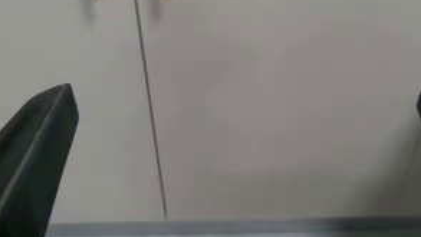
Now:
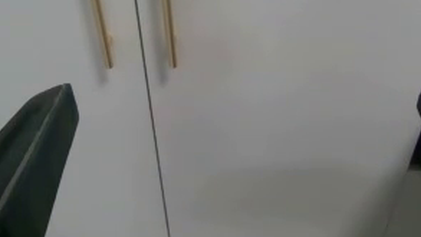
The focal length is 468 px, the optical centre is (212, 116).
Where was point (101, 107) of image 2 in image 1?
[87, 48]
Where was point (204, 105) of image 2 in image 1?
[202, 47]
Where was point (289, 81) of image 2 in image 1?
[296, 17]
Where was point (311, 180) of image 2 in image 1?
[318, 138]
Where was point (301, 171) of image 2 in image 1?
[307, 127]
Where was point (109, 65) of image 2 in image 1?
out of view
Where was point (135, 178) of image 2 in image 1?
[127, 135]
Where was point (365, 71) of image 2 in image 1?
[380, 6]
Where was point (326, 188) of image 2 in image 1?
[335, 148]
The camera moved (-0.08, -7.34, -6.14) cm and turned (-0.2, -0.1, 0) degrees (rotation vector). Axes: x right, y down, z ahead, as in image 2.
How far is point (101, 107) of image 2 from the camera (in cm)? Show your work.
In image 1: (87, 48)
Lens distortion: small
Without the rotation = (87, 48) rotated by (0.2, 0.1, 0) degrees = (88, 46)
Disparity in y = 46 - 107 = -61 px
Pixels from centre = 46 - 116 = -70 px
Depth = (focal length × move down - pixels from centre × move ahead) / disparity = (468 × (-7.34) - (-70) × (-6.14)) / (-61) = (-3435.12 - 429.8) / (-61) = -3864.92 / (-61) = 63.4 cm
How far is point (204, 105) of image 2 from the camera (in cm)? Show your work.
In image 1: (202, 47)
Lens distortion: small
Without the rotation = (202, 47) rotated by (0.2, 0.1, 0) degrees = (203, 45)
Disparity in y = 45 - 105 = -60 px
Pixels from centre = 45 - 116 = -71 px
Depth = (focal length × move down - pixels from centre × move ahead) / disparity = (468 × (-7.34) - (-71) × (-6.14)) / (-60) = (-3435.12 - 435.94) / (-60) = -3871.06 / (-60) = 64.5 cm
